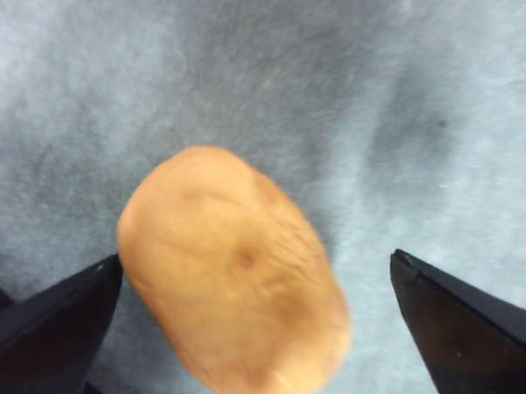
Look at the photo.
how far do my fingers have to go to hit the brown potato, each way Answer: Left 0.9 cm / up 1.2 cm / back 1.8 cm.
